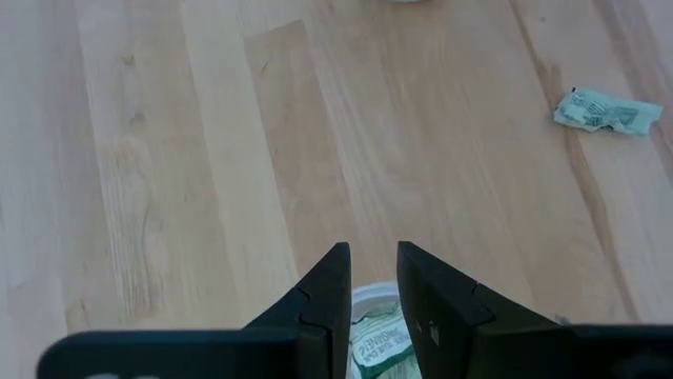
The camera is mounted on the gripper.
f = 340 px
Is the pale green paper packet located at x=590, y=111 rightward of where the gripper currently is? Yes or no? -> Yes
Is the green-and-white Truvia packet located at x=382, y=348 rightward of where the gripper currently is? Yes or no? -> Yes
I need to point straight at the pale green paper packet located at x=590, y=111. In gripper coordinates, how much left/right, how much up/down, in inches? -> 5.5 inches to the right, 1.3 inches up
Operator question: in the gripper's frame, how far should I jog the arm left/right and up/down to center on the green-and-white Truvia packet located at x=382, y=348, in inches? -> 0.6 inches to the right, 4.0 inches down
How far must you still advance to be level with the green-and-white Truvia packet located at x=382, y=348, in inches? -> About 2.5 inches
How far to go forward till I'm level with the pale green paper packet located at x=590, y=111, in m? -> About 0.112 metres
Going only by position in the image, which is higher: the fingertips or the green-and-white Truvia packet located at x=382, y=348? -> The fingertips
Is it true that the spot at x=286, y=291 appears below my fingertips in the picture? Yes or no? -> Yes
